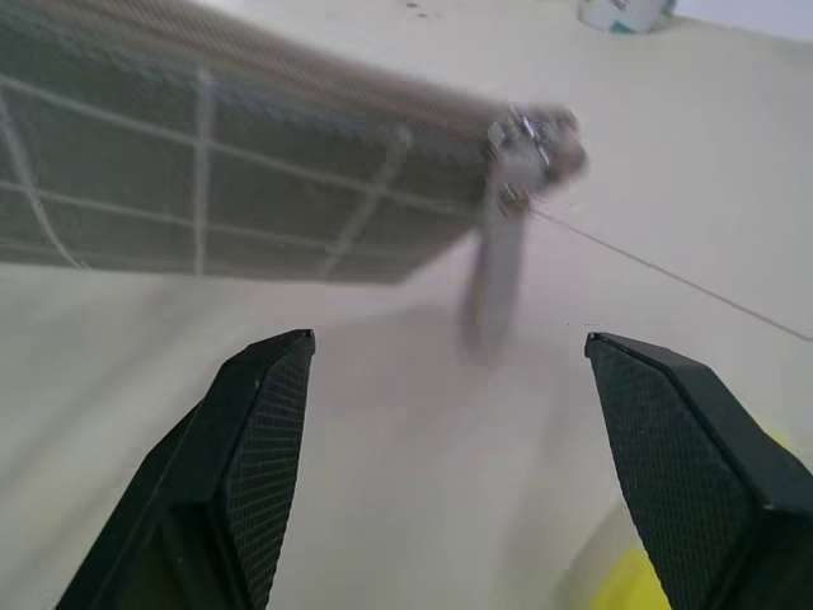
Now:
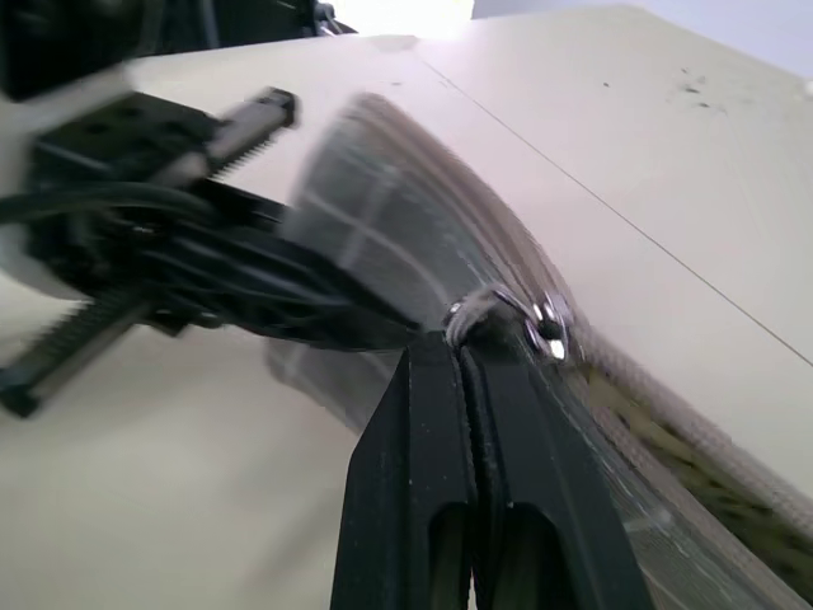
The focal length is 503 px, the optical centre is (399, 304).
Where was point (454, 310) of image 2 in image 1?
moved
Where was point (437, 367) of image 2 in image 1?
on the gripper
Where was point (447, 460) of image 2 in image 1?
on the gripper
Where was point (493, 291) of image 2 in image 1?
moved
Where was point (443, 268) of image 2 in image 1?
moved
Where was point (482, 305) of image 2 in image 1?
moved
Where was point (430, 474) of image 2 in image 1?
on the gripper
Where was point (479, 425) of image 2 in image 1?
on the gripper
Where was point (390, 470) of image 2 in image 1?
on the gripper
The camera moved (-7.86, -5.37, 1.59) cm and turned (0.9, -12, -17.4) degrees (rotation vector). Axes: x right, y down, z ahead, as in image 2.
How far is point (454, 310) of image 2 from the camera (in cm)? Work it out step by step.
In image 1: it moved, so can't triangulate
Depth ~ 9.6 cm
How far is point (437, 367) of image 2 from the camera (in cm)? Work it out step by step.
In image 1: it moves with the camera, so can't triangulate
Depth ~ 7.7 cm
